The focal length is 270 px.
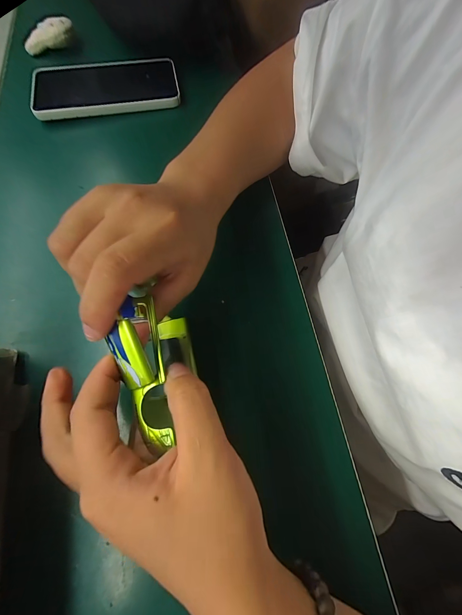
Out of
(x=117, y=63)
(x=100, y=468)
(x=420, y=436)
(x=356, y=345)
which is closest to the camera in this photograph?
(x=100, y=468)

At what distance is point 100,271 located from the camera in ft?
0.381

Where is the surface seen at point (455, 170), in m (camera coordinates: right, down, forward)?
(0.124, -0.076, 0.149)

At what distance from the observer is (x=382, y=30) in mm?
162

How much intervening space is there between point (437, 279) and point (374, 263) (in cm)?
4.5

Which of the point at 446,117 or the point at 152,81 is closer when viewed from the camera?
the point at 446,117

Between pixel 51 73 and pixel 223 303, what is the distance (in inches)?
14.26

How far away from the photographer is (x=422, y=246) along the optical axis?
16.0 centimetres

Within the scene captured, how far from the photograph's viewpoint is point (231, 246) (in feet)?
1.267

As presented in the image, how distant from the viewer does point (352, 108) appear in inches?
8.10

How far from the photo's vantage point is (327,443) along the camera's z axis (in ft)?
1.358

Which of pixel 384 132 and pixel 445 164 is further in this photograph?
pixel 384 132

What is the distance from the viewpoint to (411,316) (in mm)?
172

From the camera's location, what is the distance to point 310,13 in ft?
0.704

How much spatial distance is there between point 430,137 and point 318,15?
14.5 centimetres

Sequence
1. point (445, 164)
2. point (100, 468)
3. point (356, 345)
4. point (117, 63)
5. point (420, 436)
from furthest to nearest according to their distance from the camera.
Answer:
point (117, 63) → point (356, 345) → point (420, 436) → point (445, 164) → point (100, 468)

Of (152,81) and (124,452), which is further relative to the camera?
(152,81)

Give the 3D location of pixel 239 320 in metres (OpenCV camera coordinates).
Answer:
(0.015, 0.023, 0.459)

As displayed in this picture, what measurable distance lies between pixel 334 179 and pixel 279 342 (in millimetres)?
271

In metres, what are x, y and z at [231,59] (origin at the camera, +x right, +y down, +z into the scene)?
(0.000, -0.347, 0.375)

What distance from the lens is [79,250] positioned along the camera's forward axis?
0.129 meters

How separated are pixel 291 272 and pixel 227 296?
0.109 m

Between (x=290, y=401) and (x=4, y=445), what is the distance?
37.4cm
